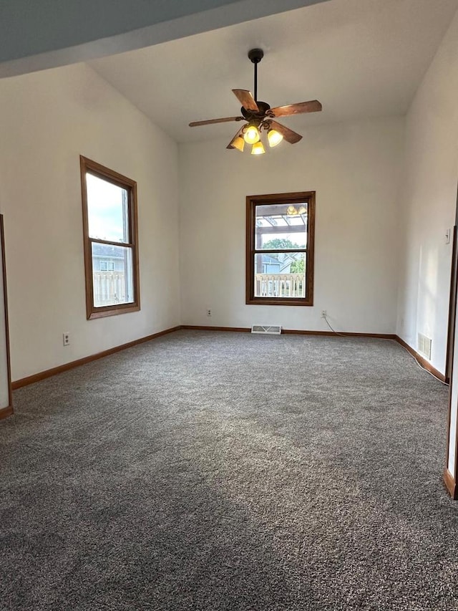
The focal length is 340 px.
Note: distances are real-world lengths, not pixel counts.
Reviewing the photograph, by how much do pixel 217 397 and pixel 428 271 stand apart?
2599 millimetres

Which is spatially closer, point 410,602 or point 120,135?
point 410,602

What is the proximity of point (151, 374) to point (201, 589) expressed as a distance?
7.54 ft

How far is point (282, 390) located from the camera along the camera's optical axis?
2.75 meters

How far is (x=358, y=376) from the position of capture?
312 cm

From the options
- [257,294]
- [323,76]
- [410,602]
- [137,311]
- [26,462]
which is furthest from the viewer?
[257,294]

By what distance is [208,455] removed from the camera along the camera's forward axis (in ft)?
5.71

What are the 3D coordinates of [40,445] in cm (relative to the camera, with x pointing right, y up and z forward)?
(-103, -77, 186)

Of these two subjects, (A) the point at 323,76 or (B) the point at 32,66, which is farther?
(A) the point at 323,76

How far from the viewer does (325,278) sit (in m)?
5.24

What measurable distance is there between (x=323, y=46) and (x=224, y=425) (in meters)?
3.53

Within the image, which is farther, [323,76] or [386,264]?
[386,264]

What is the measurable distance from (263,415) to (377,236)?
12.5 feet

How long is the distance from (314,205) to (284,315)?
69.0 inches

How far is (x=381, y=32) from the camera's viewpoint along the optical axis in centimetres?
304

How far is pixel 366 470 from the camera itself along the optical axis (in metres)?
1.60

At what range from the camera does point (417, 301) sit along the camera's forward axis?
390 centimetres

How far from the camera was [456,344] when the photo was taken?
141 centimetres

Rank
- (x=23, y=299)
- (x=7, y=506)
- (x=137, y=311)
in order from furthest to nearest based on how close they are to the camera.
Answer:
(x=137, y=311) → (x=23, y=299) → (x=7, y=506)

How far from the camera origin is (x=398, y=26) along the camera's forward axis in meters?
2.96

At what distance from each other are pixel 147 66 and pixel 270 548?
4.20m

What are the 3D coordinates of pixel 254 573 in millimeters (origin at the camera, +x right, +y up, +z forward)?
(78, -825, 1045)

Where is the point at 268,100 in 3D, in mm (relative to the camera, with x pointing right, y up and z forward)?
(508, 2620, 4340)
